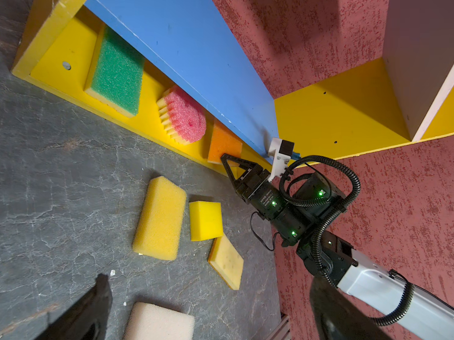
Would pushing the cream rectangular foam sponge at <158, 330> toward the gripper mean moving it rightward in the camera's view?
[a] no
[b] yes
b
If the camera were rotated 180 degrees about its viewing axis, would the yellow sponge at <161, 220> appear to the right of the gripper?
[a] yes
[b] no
a
